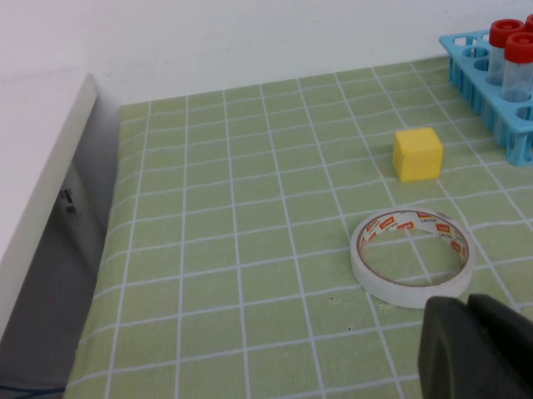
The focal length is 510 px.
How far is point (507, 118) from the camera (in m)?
0.482
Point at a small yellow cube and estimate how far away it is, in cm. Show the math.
Location: (417, 152)
Edges: (414, 129), (420, 179)
Span in pixels = √((420 - 414)² + (179 - 129)²) = 50 px
Physical span ≈ 5.1 cm
Depth = focal length × physical span / span in pixels = 510 × 5.1 / 50 = 52.0 cm
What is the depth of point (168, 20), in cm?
65.1
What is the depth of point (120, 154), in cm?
62.1
